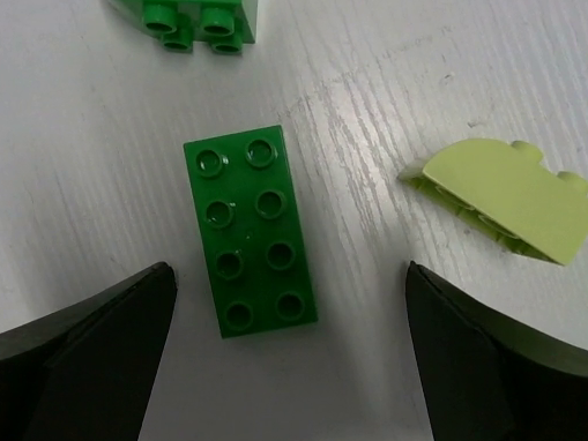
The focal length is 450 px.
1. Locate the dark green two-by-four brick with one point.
<251, 231>
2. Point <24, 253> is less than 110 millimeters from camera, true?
No
